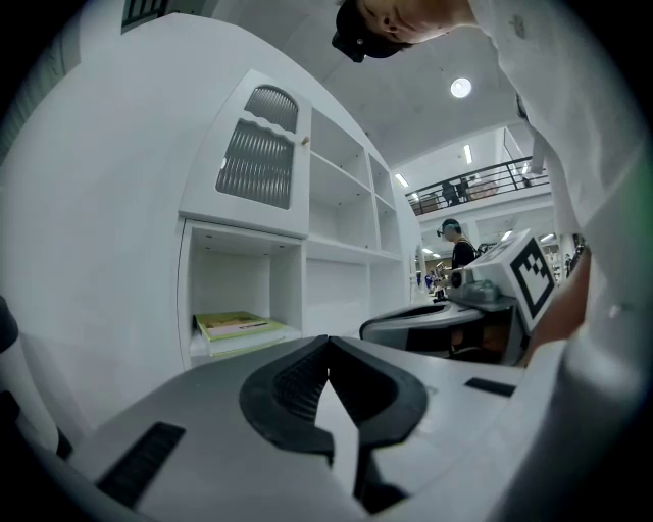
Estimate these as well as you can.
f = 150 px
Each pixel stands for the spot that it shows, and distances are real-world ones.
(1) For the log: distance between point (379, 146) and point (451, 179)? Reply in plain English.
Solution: Going straight from point (379, 146) to point (451, 179) covers 266.3 cm.
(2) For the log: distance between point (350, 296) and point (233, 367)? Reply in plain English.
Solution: Going straight from point (350, 296) to point (233, 367) covers 86.3 cm.
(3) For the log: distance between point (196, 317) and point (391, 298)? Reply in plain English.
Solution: Going straight from point (196, 317) to point (391, 298) covers 97.4 cm.
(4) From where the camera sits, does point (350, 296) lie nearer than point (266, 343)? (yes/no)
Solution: no
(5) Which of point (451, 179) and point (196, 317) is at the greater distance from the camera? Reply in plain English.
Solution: Between point (451, 179) and point (196, 317), the one lying at greater depth is point (451, 179).
